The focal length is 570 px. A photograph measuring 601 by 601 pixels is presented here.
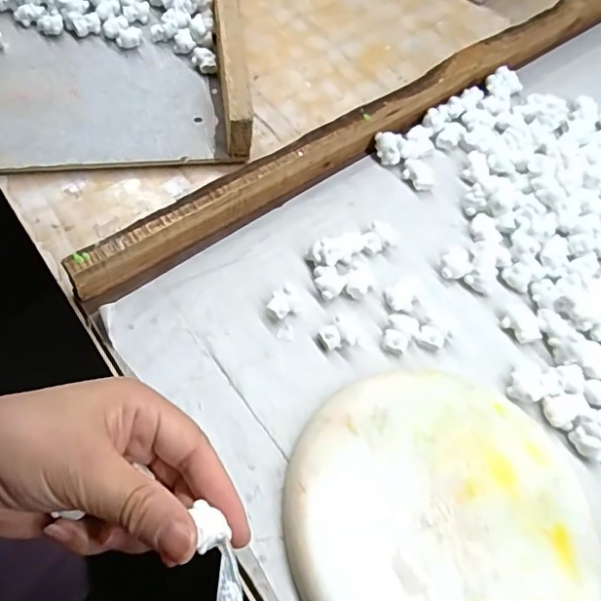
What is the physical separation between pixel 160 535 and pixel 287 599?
0.117 m

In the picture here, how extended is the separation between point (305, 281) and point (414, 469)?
13.5cm

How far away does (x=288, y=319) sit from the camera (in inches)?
14.97

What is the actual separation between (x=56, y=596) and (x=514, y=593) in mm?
344

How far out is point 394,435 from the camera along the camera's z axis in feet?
1.125

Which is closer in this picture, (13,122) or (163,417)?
(163,417)

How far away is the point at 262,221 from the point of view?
1.364ft

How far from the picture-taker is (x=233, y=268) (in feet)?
1.295

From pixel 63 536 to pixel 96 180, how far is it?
264mm

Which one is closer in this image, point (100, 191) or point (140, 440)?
point (140, 440)

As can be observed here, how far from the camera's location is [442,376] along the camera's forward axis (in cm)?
36.6

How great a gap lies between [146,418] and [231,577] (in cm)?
7.2

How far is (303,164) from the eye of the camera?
16.21 inches

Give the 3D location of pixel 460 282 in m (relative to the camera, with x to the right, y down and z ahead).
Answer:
(0.108, -0.014, 0.413)

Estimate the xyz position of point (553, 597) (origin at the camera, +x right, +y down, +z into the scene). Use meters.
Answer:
(0.122, 0.145, 0.317)

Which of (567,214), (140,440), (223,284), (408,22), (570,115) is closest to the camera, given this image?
(140,440)

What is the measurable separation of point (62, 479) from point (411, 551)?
18.5 cm

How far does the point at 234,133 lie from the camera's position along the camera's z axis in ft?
1.343

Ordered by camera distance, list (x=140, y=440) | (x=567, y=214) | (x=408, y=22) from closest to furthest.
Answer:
(x=140, y=440), (x=567, y=214), (x=408, y=22)

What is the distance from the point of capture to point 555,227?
434 mm

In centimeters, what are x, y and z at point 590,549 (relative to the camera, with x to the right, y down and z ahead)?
(14.7, 12.7, 33.2)

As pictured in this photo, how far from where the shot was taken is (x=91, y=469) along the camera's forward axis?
0.745ft

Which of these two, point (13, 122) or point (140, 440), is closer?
point (140, 440)
